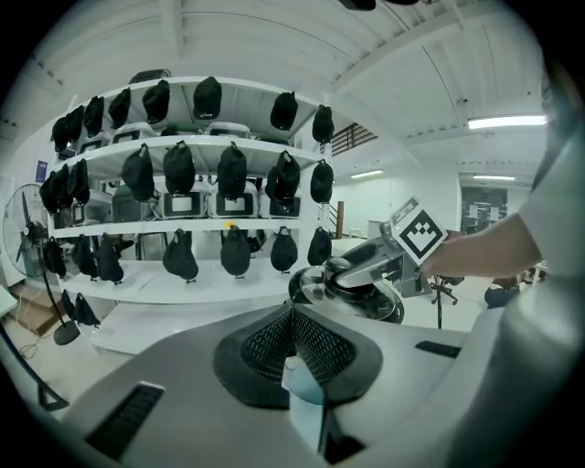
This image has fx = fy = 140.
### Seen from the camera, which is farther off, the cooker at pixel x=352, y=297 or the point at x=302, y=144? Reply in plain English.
My answer is the point at x=302, y=144.

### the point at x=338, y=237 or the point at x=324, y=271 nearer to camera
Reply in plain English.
Pretty sure it's the point at x=324, y=271.

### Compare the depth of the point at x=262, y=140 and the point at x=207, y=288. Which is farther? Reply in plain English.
The more distant is the point at x=262, y=140.

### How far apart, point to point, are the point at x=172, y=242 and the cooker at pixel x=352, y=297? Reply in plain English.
Approximately 71.6 cm.

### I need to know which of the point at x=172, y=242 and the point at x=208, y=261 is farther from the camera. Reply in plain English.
The point at x=208, y=261 is more distant.

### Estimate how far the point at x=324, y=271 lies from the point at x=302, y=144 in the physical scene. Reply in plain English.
It's about 131.5 cm.

